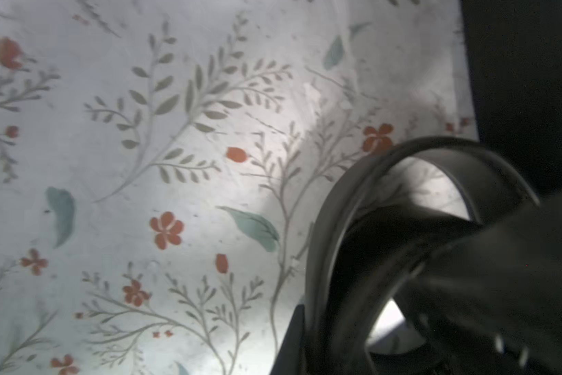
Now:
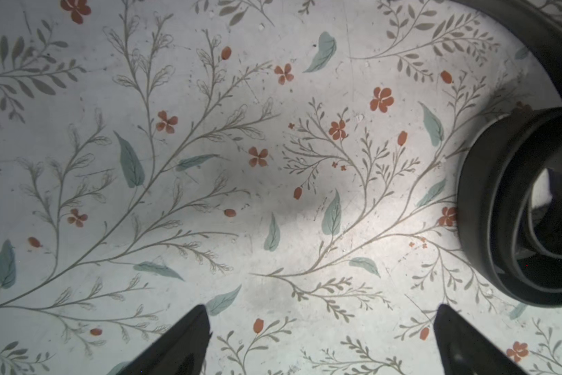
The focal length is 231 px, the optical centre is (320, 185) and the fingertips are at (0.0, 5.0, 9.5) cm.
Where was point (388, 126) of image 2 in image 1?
[195, 258]
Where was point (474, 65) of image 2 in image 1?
[268, 115]
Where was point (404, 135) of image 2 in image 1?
[222, 258]
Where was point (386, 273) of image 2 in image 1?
out of view
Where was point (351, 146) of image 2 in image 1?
[162, 304]
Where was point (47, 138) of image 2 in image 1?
out of view
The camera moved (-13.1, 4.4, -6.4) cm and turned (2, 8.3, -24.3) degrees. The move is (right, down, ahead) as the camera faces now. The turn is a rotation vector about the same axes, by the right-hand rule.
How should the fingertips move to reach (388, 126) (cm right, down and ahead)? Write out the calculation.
Same point in image 1: (195, 258)
Lens distortion: small
With the camera's turn undone = (195, 258) rotated by (-2, -8.3, 24.3) degrees = (123, 203)
Shift in x = 123 - 388 = -265 px
Pixels from centre = 123 - 320 = -197 px
Depth = (focal length · move right - pixels from centre · move ahead) / shift = (231 · (-13.1) - (-197) · (-6.4)) / (-265) = (-3026.1 - 1260.8) / (-265) = -4286.9 / (-265) = 16.2 cm
Right of the camera ≈ 4.8 cm
Down from the camera ≈ -3.9 cm
From the fingertips = (right, down, depth) - fingertips = (4.8, -3.9, 16.2) - (0.0, 5.0, 9.5) = (4.8, -8.9, 6.7) cm
Would closing now pinch that exact spot? no
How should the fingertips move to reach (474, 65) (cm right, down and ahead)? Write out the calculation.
Same point in image 1: (268, 115)
Lens distortion: small
With the camera's turn undone = (268, 115) rotated by (-2, -8.3, 24.3) degrees = (266, 99)
Shift in x = 266 - 474 = -208 px
Pixels from centre = 266 - 320 = -54 px
Depth = (focal length · move right - pixels from centre · move ahead) / shift = (231 · (-13.1) - (-54) · (-6.4)) / (-208) = (-3026.1 - 345.6) / (-208) = -3371.7 / (-208) = 16.2 cm
Right of the camera ≈ 10.8 cm
Down from the camera ≈ -7.9 cm
From the fingertips = (right, down, depth) - fingertips = (10.8, -7.9, 16.2) - (0.0, 5.0, 9.5) = (10.8, -12.9, 6.7) cm
Would closing now pinch that exact spot? no
